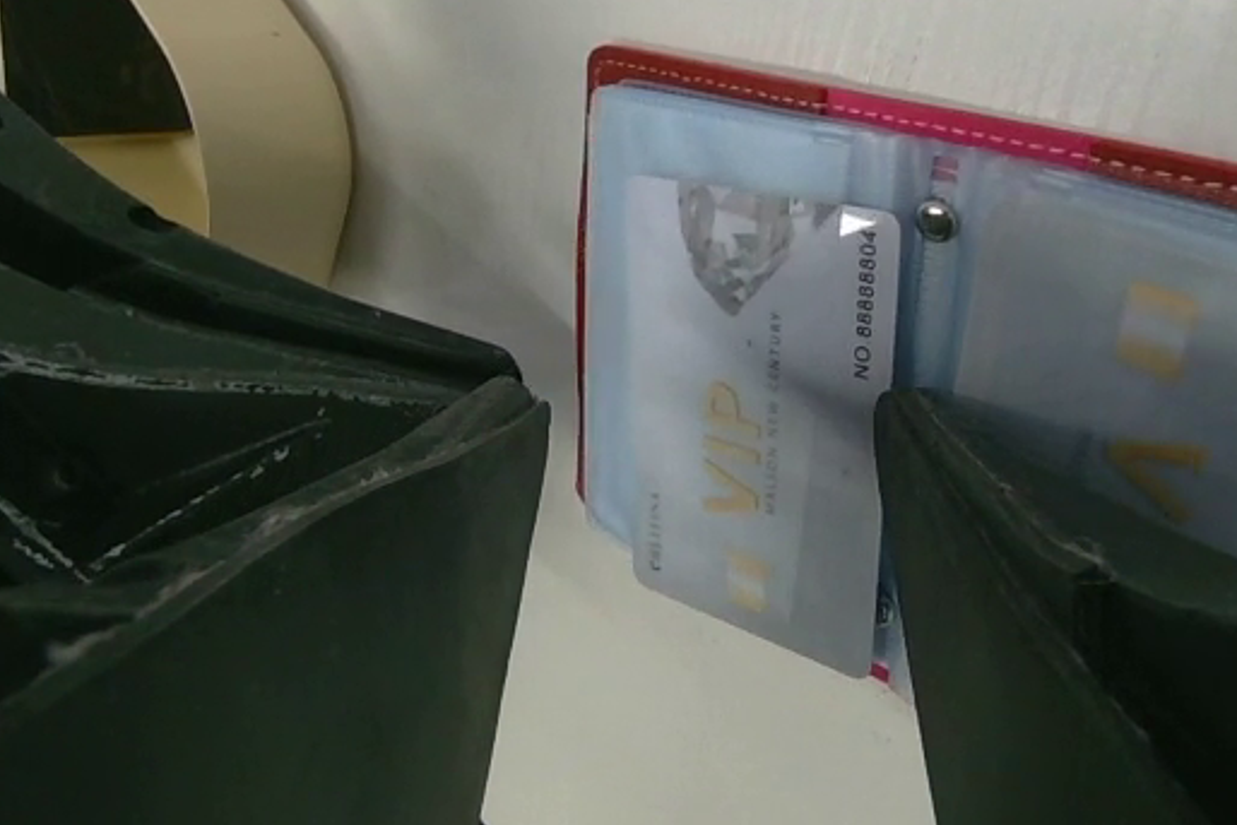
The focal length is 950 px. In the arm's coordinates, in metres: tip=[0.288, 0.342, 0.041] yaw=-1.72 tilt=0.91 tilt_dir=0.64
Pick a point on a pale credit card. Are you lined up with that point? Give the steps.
Pale credit card: at (756, 364)
Going straight down, the gripper lands at: (775, 382)
Gap right in the image ≈ -0.004 m
Gap up in the image ≈ 0.002 m
Image right, in the arm's axes = (cos(yaw), sin(yaw)) = (cos(-1.72), sin(-1.72)) = (-0.149, -0.989)
Image up, in the arm's axes = (-sin(yaw), cos(yaw)) = (0.989, -0.149)
Move = gap right · image right + gap up · image up = -0.004 · (-0.149, -0.989) + 0.002 · (0.989, -0.149) = (0.003, 0.004) m
Goal = tip + move = (0.288, 0.342) + (0.003, 0.004) = (0.291, 0.346) m
Length of the move = √(0.003² + 0.004²) = 0.005 m
Lined up (within 0.02 m)? 0.005 < 0.02, so yes
